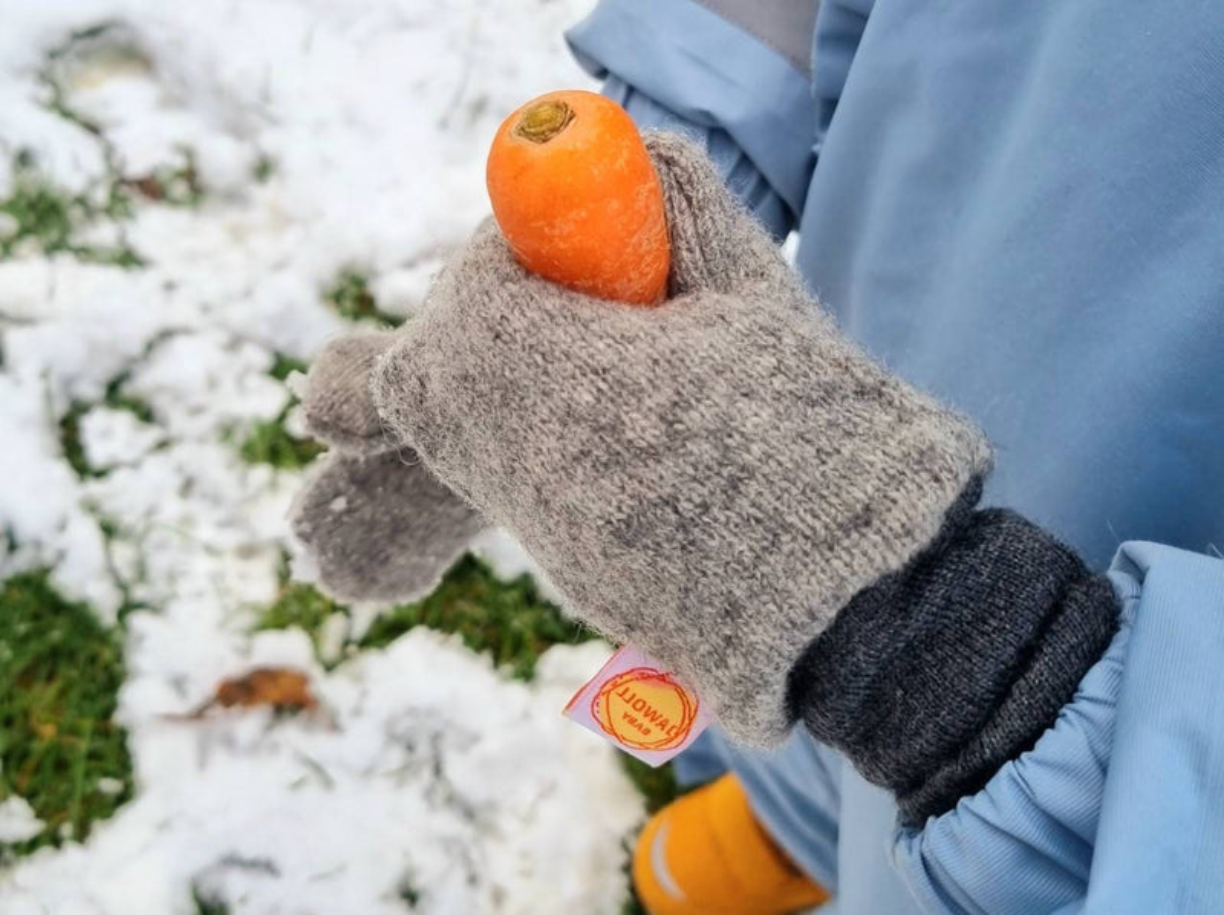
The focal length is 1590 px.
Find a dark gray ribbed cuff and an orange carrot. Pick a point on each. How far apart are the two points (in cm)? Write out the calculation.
Dark gray ribbed cuff: pixel (957, 658), depth ≈ 30.3 cm
Orange carrot: pixel (580, 198), depth ≈ 29.6 cm
Gap across the image ≈ 11.2 cm
Depth gap = 30.3 - 29.6 = 0.7 cm
Straight-line distance = sqrt(gap across the image^2 + depth gap^2) = sqrt(11.2^2 + 0.7^2) = 11.2 cm
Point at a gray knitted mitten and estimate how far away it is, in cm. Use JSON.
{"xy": [718, 498], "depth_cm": 29.7}
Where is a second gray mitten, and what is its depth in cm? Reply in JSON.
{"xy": [371, 491], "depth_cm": 39.7}
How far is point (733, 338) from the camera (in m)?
0.303
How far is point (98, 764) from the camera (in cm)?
52.7
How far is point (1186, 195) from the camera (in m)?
0.310
